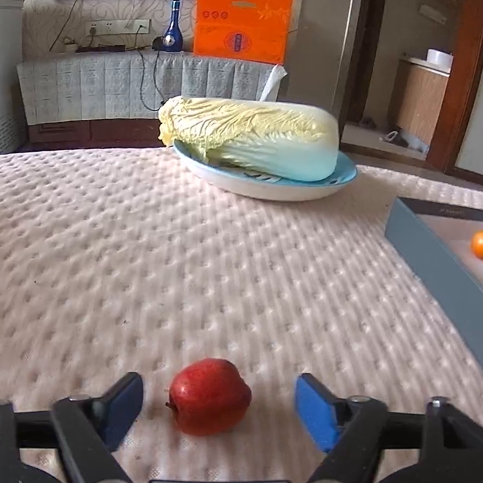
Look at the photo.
[request] Which is the smaller physical object here, the cabbage or the red apple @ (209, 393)?
[reply] The red apple.
[request] The cabbage is the goal; which way does the red apple move relative to the camera: farther or closer?
[reply] Farther.
[request] Imagine the robot picked up the cabbage and placed it at the grey-walled tray @ (475, 311). Would it have moved the object closer to the camera or farther from the camera?
[reply] Closer.
